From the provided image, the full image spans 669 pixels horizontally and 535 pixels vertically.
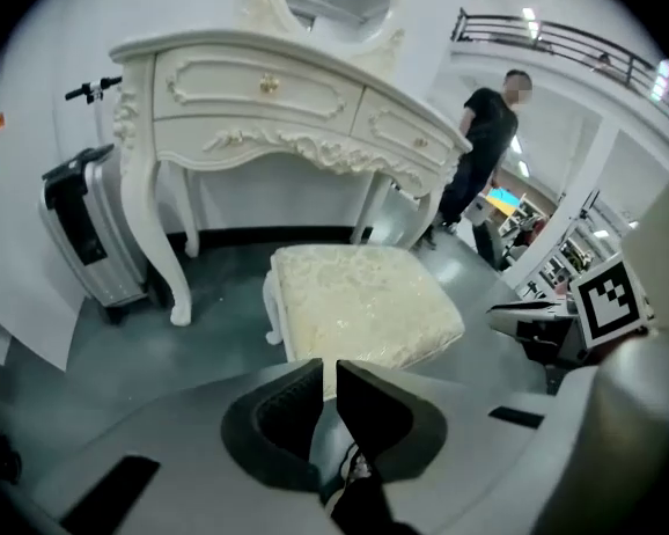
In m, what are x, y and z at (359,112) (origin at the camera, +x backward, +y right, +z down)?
(-0.305, 0.056, -0.332)

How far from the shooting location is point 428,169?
0.474 m

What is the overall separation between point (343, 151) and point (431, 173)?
1.041 ft

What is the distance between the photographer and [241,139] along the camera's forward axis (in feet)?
0.860

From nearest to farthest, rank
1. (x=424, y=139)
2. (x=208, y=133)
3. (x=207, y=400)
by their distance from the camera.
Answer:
(x=207, y=400)
(x=208, y=133)
(x=424, y=139)

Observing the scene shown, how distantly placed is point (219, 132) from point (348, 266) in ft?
1.144

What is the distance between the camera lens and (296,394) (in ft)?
0.231

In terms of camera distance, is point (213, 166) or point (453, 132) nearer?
point (213, 166)

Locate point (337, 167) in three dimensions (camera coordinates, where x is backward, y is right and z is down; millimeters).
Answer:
(-380, 8, -235)

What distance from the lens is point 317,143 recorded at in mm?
324

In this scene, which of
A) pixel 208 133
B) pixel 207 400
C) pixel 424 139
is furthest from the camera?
pixel 424 139

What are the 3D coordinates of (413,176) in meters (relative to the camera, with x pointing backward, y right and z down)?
(-0.481, 0.243, -0.279)

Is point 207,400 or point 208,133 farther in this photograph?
point 208,133

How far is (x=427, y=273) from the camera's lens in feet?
1.255

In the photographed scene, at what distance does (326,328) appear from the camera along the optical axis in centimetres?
22.0

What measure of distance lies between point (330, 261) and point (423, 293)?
19.3 cm

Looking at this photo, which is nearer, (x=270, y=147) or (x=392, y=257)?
(x=270, y=147)

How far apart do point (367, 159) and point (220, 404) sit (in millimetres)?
488

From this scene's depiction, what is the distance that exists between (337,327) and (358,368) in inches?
5.53

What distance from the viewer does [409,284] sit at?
1.085 feet

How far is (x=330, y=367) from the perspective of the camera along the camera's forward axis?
0.621 ft

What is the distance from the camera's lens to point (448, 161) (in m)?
0.464

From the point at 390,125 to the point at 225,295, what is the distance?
0.786m
